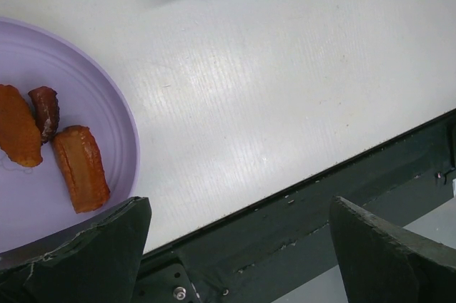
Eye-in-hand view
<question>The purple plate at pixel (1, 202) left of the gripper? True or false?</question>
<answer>true</answer>
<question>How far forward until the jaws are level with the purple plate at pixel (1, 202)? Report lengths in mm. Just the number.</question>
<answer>57</answer>
